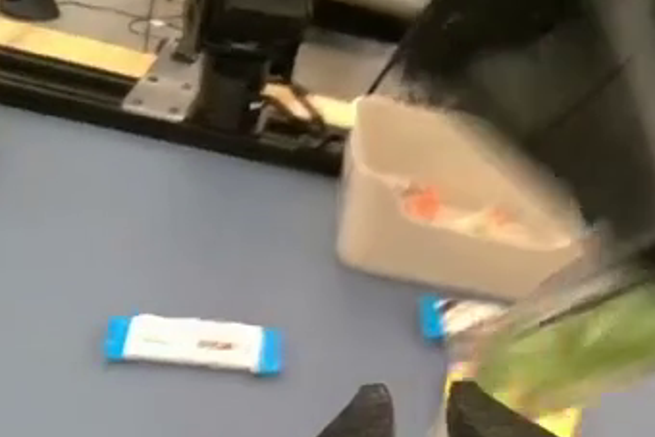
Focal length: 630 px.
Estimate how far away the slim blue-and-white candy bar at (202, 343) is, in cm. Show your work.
True span ≈ 9.6 cm
Opposite edges: (107, 335), (282, 351)
Span in the image = sqrt((282 - 107)^2 + (351 - 335)^2) = 176 px
Distance from the camera = focal length * true span / span in the image = 630 * 9.6 / 176 = 34.4 cm
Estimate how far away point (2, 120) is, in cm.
48.2
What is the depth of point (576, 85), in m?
0.122
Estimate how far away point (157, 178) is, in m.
0.477
